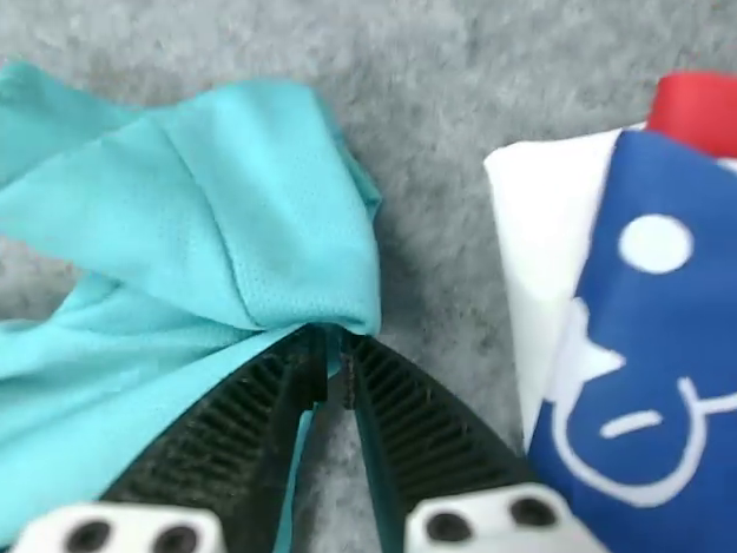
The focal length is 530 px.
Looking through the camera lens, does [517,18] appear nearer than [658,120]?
No

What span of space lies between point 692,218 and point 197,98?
0.116 metres

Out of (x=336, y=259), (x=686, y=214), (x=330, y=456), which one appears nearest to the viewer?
(x=686, y=214)

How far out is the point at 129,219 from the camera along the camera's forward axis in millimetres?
129

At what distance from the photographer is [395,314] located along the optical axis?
150 millimetres

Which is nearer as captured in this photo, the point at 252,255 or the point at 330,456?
the point at 252,255

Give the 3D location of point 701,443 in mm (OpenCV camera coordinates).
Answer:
(61, 31, 101)

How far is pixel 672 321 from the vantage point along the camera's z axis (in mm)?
99

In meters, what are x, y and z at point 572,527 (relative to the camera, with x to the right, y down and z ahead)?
(0.029, 0.035, 0.076)

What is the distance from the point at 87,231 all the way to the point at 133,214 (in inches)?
0.44

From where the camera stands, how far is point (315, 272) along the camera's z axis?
12.9 cm

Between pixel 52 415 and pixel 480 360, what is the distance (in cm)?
11.4

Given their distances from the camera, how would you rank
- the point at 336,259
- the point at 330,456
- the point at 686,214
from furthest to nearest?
the point at 330,456
the point at 336,259
the point at 686,214

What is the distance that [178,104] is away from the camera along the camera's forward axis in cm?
14.0

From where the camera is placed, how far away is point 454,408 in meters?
0.105

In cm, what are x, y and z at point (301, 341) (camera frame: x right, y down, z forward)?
(-1.6, 1.5, 12.5)

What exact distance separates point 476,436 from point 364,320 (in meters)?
0.040

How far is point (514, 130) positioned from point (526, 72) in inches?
0.60

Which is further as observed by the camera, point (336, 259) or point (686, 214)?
point (336, 259)

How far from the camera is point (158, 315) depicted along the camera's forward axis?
13.7 centimetres

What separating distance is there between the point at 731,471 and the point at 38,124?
173 millimetres

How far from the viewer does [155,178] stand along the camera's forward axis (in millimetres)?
132

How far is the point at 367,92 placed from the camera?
145 mm
